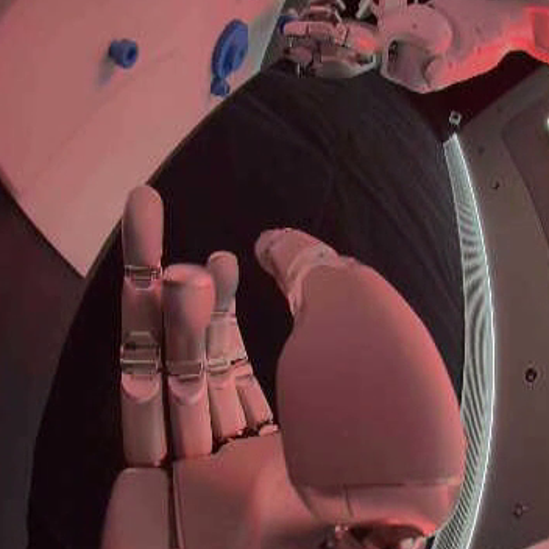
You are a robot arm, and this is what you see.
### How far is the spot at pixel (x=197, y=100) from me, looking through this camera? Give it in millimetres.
about 216 millimetres

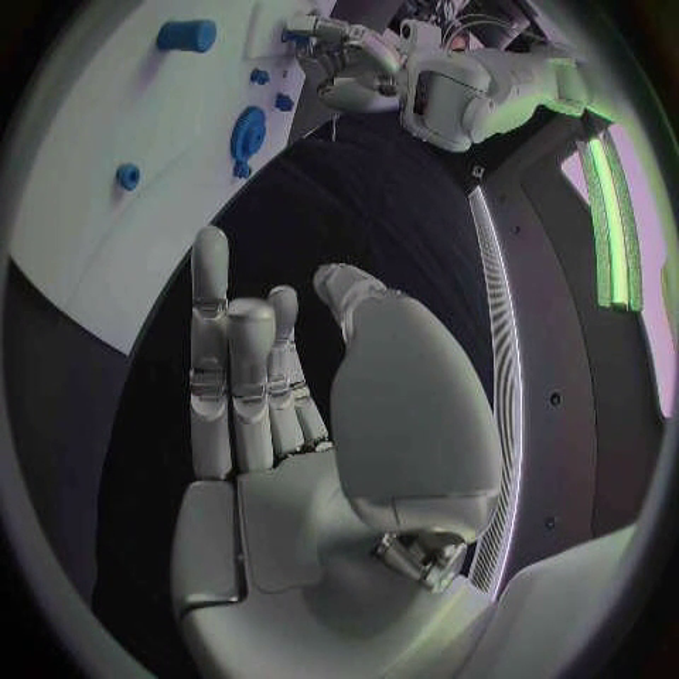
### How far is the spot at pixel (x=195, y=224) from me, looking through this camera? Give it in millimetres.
about 181 millimetres

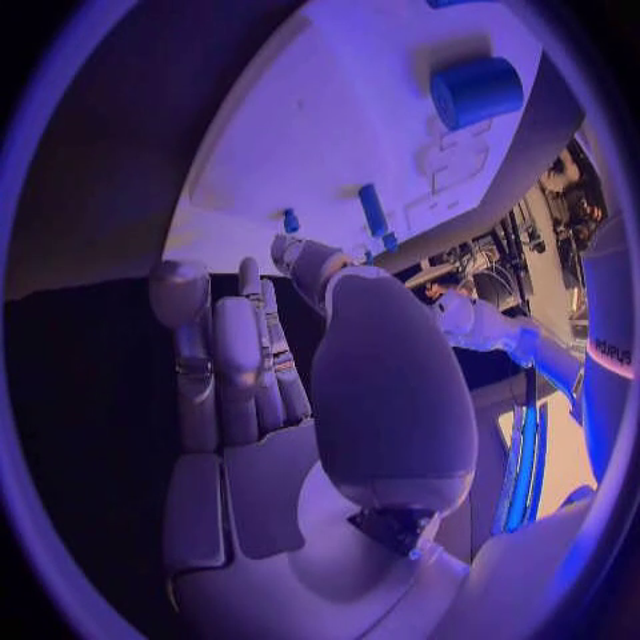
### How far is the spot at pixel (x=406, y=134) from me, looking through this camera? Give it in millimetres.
about 99 millimetres

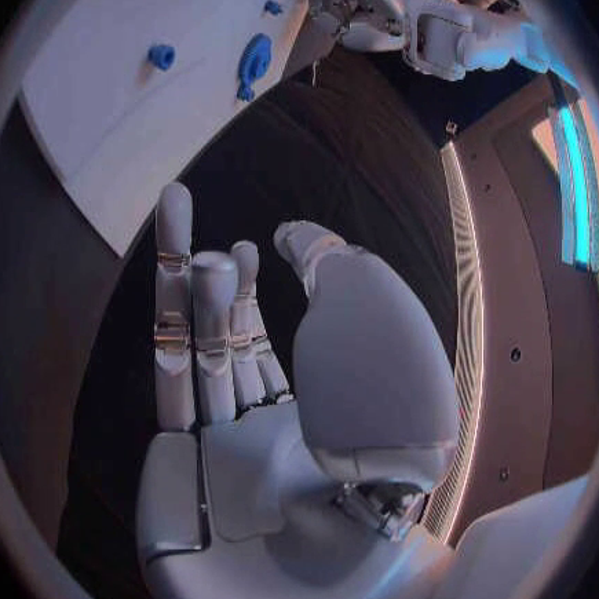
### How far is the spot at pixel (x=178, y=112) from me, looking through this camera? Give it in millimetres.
about 115 millimetres

